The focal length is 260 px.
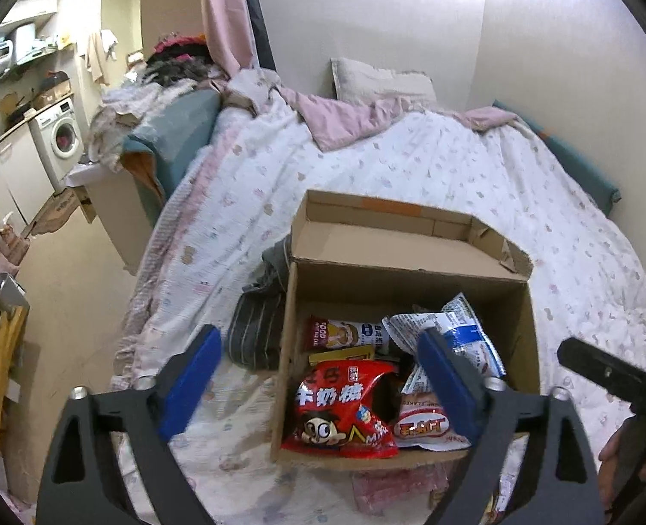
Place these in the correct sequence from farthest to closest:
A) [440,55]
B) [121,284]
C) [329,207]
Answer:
1. [440,55]
2. [121,284]
3. [329,207]

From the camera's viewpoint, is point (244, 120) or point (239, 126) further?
point (244, 120)

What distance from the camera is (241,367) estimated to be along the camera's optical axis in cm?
29.4

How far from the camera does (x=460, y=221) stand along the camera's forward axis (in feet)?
1.319

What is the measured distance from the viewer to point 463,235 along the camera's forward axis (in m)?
0.408

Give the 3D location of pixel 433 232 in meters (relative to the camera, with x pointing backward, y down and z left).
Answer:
(-0.409, -0.050, -0.183)

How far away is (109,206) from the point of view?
1.944 ft

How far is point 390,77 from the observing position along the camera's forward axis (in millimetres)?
1203

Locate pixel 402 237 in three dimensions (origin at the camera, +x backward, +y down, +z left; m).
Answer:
(-0.363, -0.035, -0.113)

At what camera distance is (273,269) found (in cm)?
32.3

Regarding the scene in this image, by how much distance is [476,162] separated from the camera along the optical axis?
28.24 inches

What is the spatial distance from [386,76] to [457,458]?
162.2 cm

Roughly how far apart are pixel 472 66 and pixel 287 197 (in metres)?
1.716

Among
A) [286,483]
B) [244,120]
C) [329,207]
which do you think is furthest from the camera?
[244,120]

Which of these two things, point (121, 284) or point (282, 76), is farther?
point (282, 76)

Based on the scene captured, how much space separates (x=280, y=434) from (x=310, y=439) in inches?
1.04

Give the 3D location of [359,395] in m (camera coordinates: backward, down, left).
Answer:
(-0.203, 0.113, -0.032)

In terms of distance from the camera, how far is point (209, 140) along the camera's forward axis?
1.855 feet

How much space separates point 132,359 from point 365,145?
2.425 ft

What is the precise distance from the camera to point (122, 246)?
2.403 ft

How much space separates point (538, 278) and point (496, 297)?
229 millimetres

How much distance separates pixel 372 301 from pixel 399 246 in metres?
0.075

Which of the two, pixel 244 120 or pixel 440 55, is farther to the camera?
pixel 440 55
